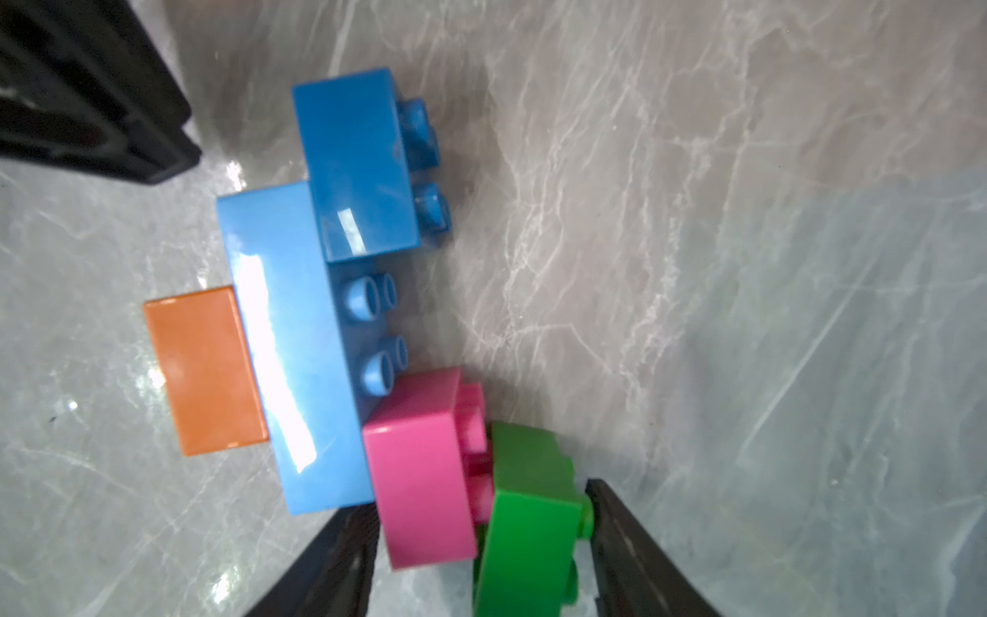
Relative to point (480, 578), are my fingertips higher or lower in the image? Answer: higher
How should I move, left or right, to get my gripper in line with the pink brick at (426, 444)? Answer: left
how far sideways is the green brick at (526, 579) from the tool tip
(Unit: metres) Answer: right 0.009
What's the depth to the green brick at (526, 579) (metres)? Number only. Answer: 0.076
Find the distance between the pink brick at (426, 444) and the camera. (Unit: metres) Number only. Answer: 0.072
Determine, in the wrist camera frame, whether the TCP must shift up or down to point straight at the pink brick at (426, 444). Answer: up
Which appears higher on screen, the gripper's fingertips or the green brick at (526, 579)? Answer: the gripper's fingertips
